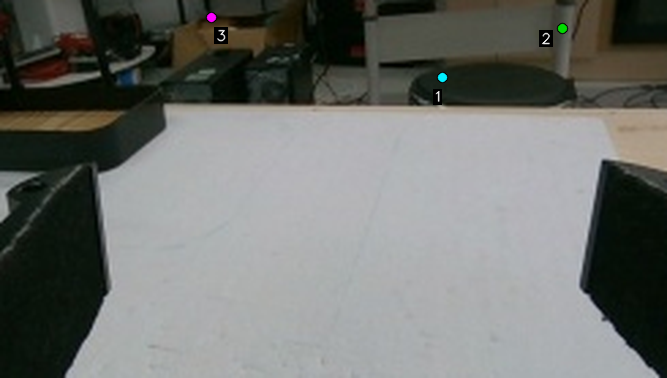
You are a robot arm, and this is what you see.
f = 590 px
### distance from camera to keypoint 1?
About 127 cm

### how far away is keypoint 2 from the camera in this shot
About 181 cm

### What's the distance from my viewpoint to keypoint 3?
About 304 cm

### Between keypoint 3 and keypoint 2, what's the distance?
About 186 cm

